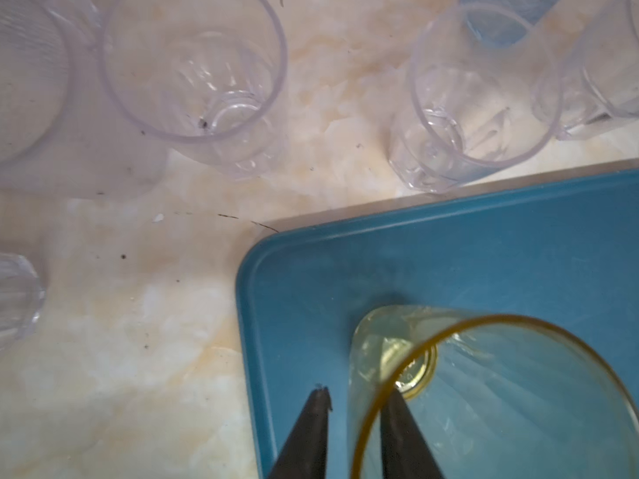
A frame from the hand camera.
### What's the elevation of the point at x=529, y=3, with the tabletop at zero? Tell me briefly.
It's 4.3 cm up.

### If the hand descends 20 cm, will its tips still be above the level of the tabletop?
No.

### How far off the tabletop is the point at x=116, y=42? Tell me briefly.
It's 8.6 cm up.

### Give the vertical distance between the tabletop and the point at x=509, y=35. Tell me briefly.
It's 7.8 cm up.

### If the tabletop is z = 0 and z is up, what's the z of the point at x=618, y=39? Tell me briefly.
Its height is 7.9 cm.

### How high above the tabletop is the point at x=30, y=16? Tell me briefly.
Its height is 9.6 cm.

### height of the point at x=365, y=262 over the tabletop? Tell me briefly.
It's 0.0 cm up.

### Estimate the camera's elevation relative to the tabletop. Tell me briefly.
It's 22.3 cm up.

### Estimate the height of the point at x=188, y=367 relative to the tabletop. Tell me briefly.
It's 0.0 cm up.

